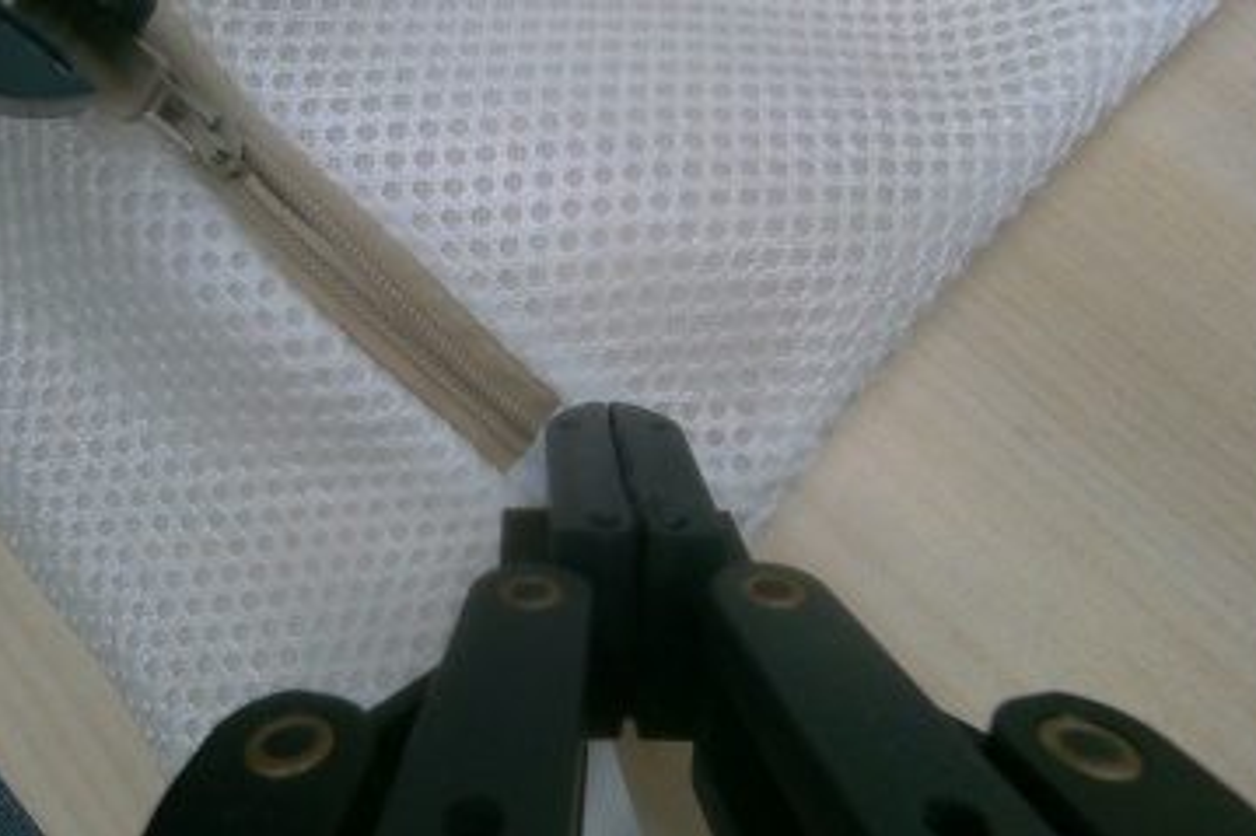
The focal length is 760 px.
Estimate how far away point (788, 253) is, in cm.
11.1
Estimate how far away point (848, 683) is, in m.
0.05
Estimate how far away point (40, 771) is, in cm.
11.5
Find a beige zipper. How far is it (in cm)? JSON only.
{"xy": [432, 341], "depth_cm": 10.2}
